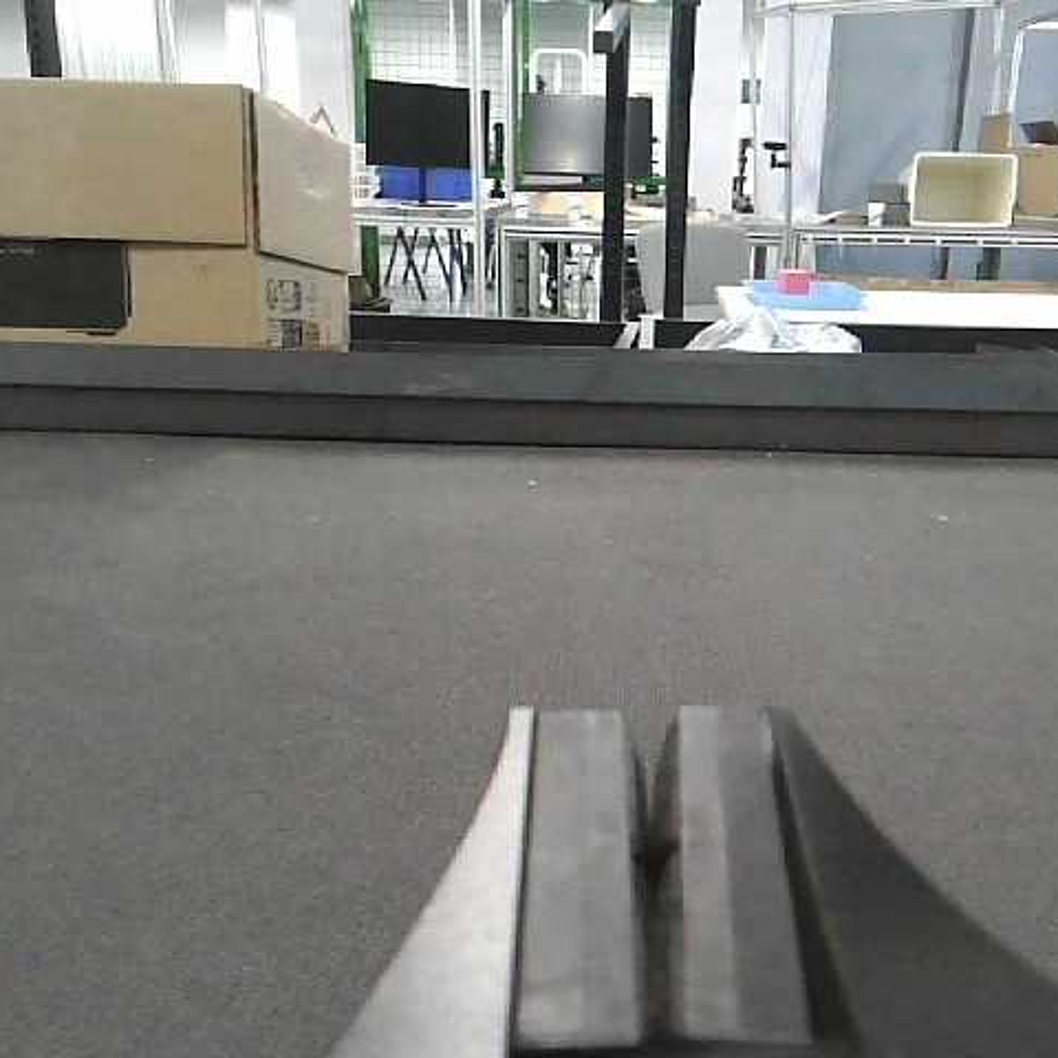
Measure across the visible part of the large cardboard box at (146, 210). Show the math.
Real span ≈ 20.9 cm
Edge pixels: (142, 342), (151, 85)
Apparent span = √((151 - 142)² + (342 - 85)²) = 257 px
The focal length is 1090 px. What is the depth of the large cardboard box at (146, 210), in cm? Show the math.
Depth = focal length · real span / apparent span = 1090 · 20.9 / 257 = 88.6 cm
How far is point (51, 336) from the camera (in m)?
0.92
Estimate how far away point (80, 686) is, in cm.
50.0
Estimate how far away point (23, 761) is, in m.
0.44
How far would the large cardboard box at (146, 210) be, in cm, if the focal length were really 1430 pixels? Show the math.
Depth = focal length · real span / apparent span = 1430 · 20.9 / 257 = 116.3 cm
